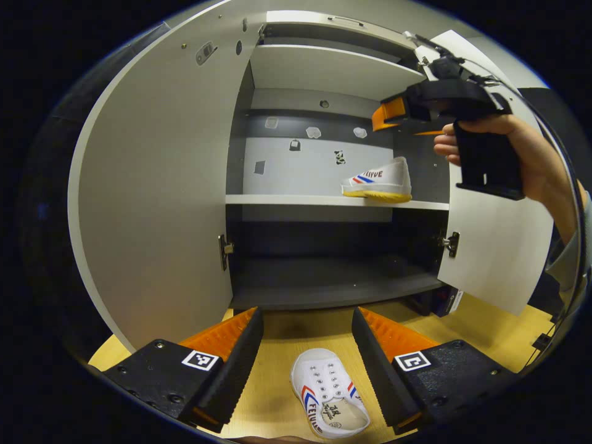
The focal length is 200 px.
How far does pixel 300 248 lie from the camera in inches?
22.67

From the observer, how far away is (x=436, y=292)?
1.219 feet

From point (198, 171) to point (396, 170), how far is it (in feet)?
0.838

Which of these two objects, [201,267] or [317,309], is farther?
[317,309]

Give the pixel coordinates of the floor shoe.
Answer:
[328,401]

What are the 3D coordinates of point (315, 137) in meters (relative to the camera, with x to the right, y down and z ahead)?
(0.060, -0.318, 0.592)

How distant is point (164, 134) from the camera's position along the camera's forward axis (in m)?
0.112

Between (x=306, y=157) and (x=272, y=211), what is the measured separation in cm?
22.7

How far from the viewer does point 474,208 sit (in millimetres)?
259

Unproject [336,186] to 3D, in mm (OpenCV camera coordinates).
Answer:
(132, -133, 627)

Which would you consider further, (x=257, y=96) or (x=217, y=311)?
(x=257, y=96)

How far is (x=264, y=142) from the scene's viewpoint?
0.581m

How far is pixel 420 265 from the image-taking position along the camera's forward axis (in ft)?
1.425

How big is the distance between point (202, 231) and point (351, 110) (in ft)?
2.177

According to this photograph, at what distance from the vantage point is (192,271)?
17.8 centimetres

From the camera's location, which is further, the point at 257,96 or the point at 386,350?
the point at 257,96

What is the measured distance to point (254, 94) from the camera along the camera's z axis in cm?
54.1

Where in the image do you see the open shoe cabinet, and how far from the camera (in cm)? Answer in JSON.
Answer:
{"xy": [320, 204], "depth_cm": 31.3}

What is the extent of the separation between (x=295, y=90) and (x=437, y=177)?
561 millimetres
